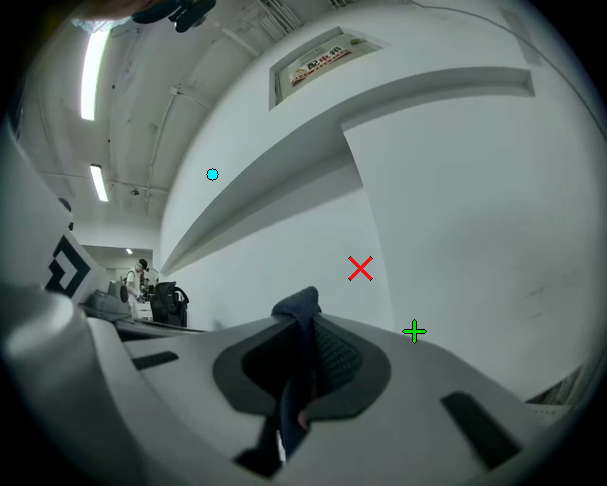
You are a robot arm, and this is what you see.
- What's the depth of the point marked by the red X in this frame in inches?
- Roughly 15.5 in
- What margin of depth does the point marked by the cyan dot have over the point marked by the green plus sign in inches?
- Roughly 16.8 in
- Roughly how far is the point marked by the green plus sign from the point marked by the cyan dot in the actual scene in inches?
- Roughly 39.2 in
